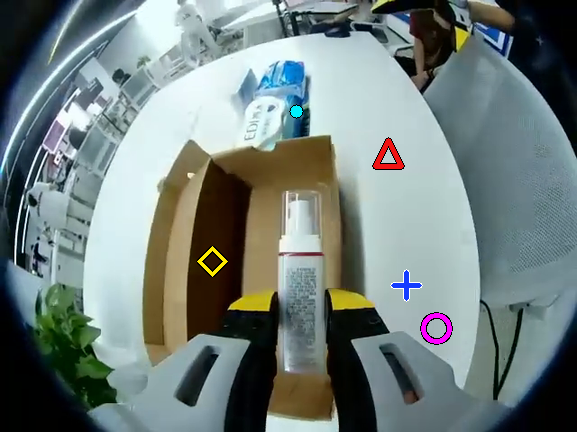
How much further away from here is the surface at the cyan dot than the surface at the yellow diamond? 7.5 cm
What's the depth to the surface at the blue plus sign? 19.9 cm
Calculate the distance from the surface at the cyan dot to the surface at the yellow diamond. 25.5 cm
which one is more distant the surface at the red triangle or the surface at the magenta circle the surface at the red triangle
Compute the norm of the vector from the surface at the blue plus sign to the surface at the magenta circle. 8.4 cm
